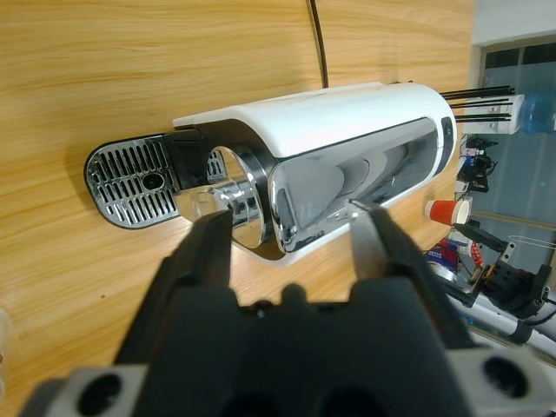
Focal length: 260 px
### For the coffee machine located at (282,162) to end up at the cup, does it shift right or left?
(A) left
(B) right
(B) right

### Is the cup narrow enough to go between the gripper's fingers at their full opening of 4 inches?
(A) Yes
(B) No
(A) Yes

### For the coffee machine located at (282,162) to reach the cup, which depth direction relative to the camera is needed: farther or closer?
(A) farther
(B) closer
(A) farther

